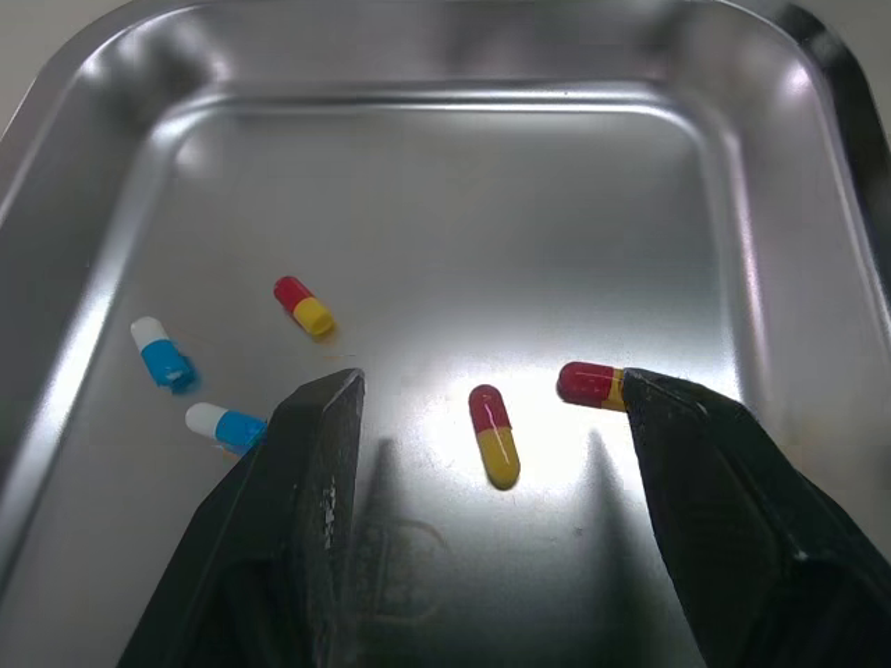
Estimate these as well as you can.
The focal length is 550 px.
the red-yellow capsule at pixel (490, 420) end-to-end length ... 0.023m
the blue-white capsule at pixel (169, 368) vs the tray nearer ... the blue-white capsule
the red-yellow capsule at pixel (490, 420) depth from viewpoint ... 0.119m
